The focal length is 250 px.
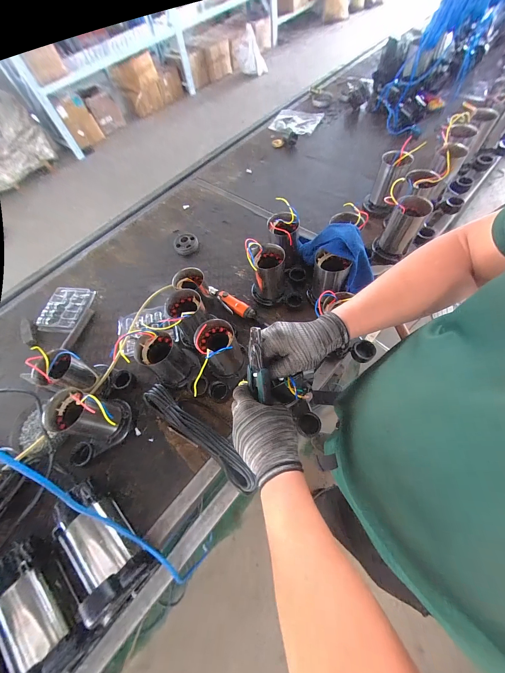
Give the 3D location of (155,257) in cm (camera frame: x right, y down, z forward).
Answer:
(-37.4, -30.5, 95.7)

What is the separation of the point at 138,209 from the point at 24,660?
132.8cm

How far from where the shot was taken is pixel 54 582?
0.490 meters

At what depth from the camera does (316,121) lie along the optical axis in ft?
4.188

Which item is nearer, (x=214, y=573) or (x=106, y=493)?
(x=106, y=493)

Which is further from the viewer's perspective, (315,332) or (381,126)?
(381,126)

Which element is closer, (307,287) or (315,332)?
(315,332)

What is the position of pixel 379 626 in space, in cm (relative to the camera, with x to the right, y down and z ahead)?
(10.0, 22.8, 19.4)

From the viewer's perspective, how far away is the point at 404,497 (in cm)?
23.9

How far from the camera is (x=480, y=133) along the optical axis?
834 mm

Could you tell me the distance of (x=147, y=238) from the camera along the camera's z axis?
40.18 inches

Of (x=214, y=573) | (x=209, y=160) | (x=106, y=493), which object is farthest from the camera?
(x=209, y=160)

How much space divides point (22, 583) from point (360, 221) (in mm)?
1084

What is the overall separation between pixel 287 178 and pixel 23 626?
1478mm

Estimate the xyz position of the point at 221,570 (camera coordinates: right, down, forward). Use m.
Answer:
(-0.138, 1.047, 1.111)

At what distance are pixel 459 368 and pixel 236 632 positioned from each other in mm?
1399

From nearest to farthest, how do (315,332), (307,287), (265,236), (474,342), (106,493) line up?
(474,342), (315,332), (106,493), (307,287), (265,236)

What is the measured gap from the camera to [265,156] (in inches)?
47.10

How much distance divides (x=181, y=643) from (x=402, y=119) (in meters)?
2.377

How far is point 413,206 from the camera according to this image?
71.1 cm

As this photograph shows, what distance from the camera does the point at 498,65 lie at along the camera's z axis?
1.311 m

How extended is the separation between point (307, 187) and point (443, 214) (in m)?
0.515

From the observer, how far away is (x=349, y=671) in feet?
0.569
